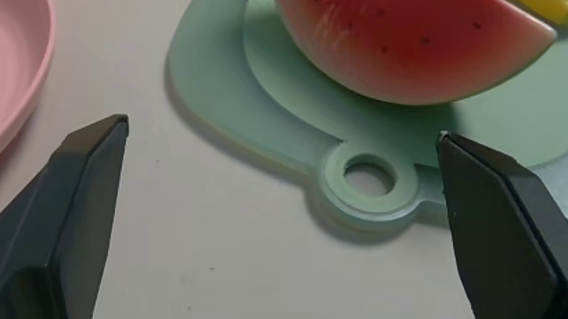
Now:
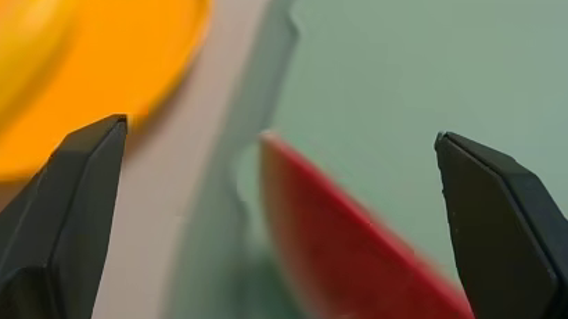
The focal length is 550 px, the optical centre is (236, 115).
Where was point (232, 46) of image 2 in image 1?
out of view
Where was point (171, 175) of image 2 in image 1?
out of view
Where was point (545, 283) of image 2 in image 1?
on the gripper
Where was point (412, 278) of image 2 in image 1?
out of view
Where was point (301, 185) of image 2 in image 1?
out of view
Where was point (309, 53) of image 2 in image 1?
out of view
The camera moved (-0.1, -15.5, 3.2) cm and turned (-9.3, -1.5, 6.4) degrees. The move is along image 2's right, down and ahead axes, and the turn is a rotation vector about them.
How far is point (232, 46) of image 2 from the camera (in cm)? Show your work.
In image 1: out of view, so can't triangulate
Estimated depth ≈ 29.8 cm
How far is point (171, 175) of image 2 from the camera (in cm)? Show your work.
In image 1: out of view, so can't triangulate
Estimated depth ≈ 26.1 cm
